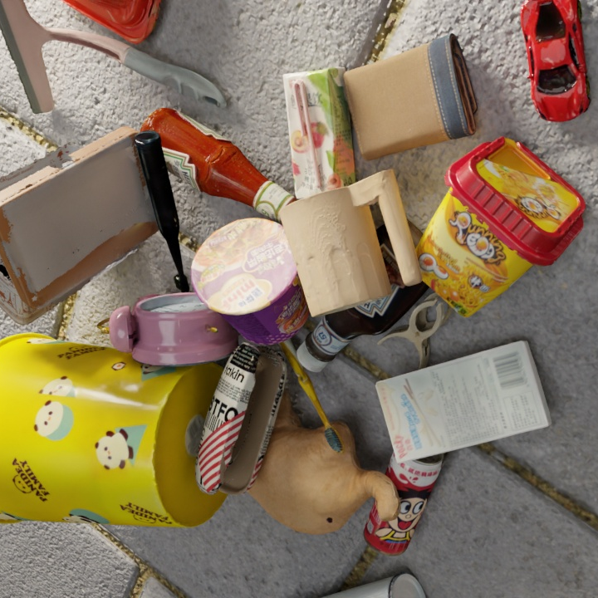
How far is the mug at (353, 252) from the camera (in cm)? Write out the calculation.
Edge pixels: (294, 261), (409, 224)
Actual size parallel to the image plane ≈ 11.0 cm
Size in pixels = √((409 − 294)² + (261 − 224)²) = 121 px
Focal length ≈ 760 px
Depth = focal length × actual size / size in pixels = 760 × 11.0 / 121 = 69.1 cm
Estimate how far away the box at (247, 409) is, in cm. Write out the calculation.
Edge pixels: (262, 346), (218, 492)
Actual size parallel to the image plane ≈ 16.4 cm
Size in pixels = √((262 − 218)² + (492 − 346)²) = 152 px
Depth = focal length × actual size / size in pixels = 760 × 16.4 / 152 = 82.0 cm
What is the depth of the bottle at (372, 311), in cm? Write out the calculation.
Edge pixels: (388, 235), (302, 366)
Actual size parallel to the image plane ≈ 16.0 cm
Size in pixels = √((388 − 302)² + (366 − 235)²) = 157 px
Depth = focal length × actual size / size in pixels = 760 × 16.0 / 157 = 77.5 cm
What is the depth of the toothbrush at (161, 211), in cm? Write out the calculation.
Edge pixels: (145, 131), (181, 292)
Actual size parallel to the image plane ≈ 17.9 cm
Size in pixels = √((181 − 145)² + (292 − 131)²) = 165 px
Depth = focal length × actual size / size in pixels = 760 × 17.9 / 165 = 82.4 cm
